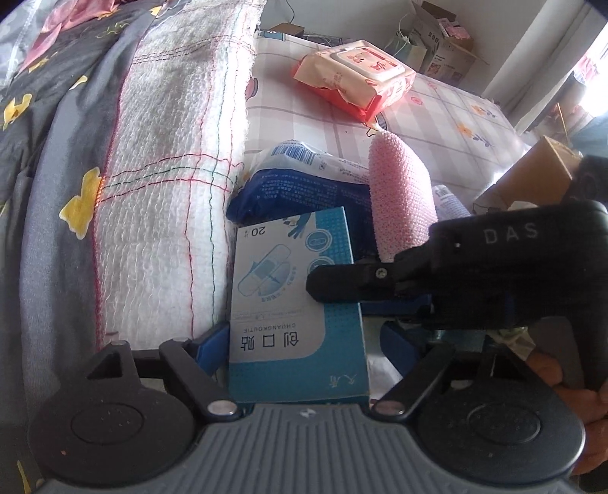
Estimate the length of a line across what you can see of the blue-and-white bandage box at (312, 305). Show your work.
Real span ≈ 6.4 cm
Edge pixels: (231, 305), (359, 305)
Span in pixels = 359 − 231 = 128 px
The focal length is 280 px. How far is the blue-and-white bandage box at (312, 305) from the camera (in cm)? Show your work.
Depth = focal length × real span ÷ span in pixels = 280 × 6.4 ÷ 128 = 14.0 cm
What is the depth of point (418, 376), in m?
0.073
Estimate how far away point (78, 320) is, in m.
0.120
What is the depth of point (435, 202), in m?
0.233
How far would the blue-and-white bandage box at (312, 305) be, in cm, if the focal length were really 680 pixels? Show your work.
Depth = focal length × real span ÷ span in pixels = 680 × 6.4 ÷ 128 = 34.0 cm
